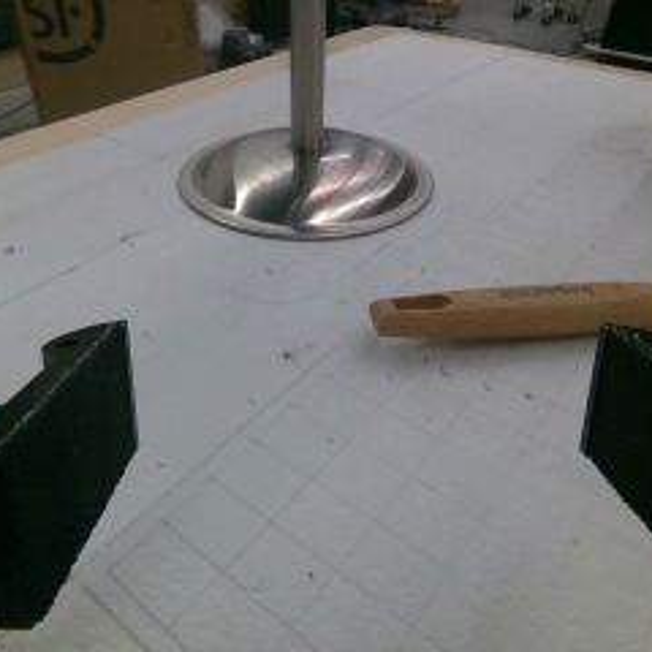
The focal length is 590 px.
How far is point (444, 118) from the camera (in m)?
0.437
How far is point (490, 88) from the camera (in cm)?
49.7
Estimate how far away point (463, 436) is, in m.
0.201
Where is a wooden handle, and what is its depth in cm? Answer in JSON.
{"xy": [566, 308], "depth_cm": 23.0}
